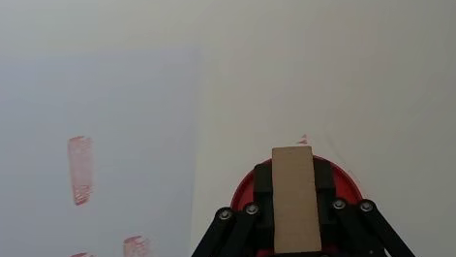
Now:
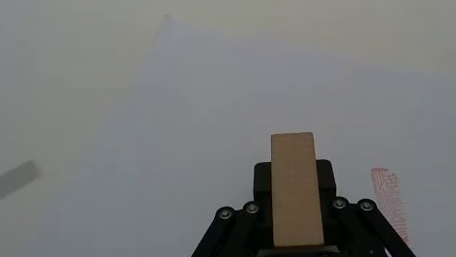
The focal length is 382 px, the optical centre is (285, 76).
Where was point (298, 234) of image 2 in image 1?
moved
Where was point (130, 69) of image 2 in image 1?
out of view
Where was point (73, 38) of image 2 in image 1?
out of view
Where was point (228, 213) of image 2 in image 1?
on the gripper
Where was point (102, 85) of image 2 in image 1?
out of view
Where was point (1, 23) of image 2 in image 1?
out of view
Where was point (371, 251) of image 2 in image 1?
on the gripper
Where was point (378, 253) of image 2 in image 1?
on the gripper
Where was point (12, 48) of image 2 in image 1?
out of view
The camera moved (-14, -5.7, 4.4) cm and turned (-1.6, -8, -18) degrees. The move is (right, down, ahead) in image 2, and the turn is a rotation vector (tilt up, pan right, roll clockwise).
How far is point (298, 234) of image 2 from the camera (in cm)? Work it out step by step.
Match in image 1: it moved, so can't triangulate
Depth by eye ≈ 15.3 cm
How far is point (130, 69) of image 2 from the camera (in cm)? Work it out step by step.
Match in image 1: out of view, so can't triangulate
Depth by eye ≈ 26.9 cm
